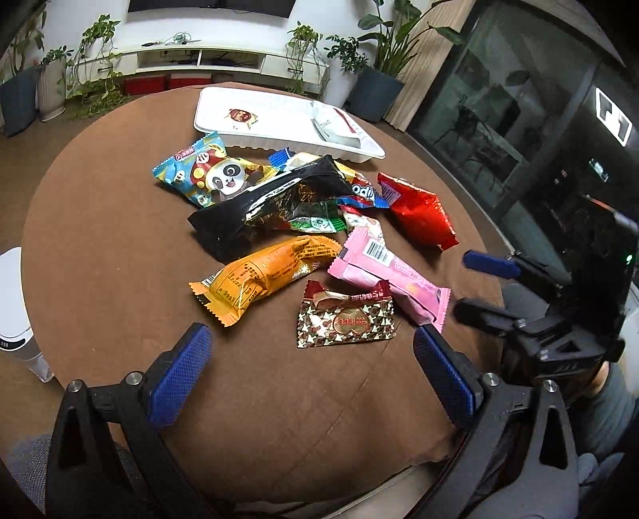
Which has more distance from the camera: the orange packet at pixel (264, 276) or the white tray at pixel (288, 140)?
The white tray.

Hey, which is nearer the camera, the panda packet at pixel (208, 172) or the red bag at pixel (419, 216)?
The panda packet.

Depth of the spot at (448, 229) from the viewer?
25.2 centimeters.

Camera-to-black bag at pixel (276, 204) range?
19.3 centimeters.

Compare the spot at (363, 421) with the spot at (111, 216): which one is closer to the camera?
The spot at (363, 421).

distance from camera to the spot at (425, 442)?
15.3 centimeters.

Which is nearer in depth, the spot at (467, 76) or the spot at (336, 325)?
The spot at (336, 325).

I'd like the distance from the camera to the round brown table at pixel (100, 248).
16.4 centimeters.

